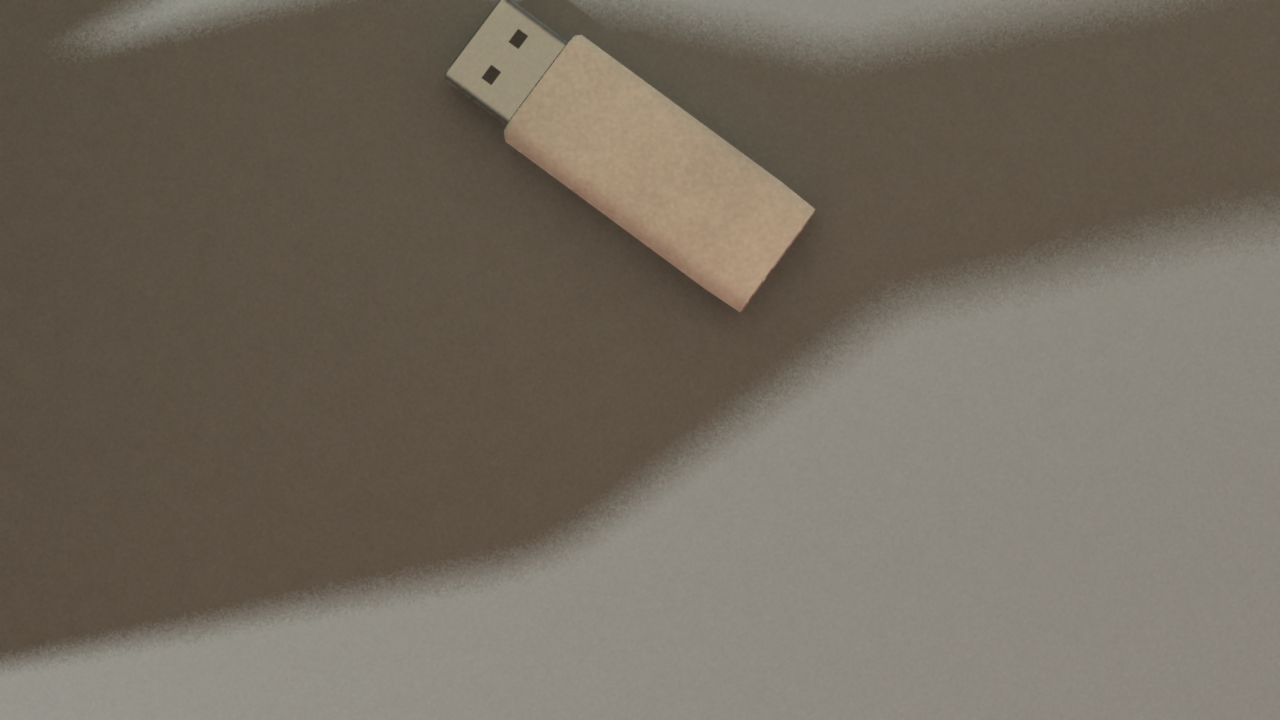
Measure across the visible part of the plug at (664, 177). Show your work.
True size ~ 5.3 cm
Opposite edges: (473, 36), (778, 261)
Size in the image = sqrt((778 - 473)**2 + (261 - 36)**2) = 379 px
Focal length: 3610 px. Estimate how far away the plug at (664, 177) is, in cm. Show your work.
Depth = focal length * true size / size in the image = 3610 * 5.3 / 379 = 50.5 cm
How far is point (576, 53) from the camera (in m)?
0.502
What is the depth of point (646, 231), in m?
0.501
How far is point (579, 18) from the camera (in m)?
0.512
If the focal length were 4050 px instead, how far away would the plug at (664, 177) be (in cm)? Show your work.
Depth = focal length * true size / size in the image = 4050 * 5.3 / 379 = 56.6 cm
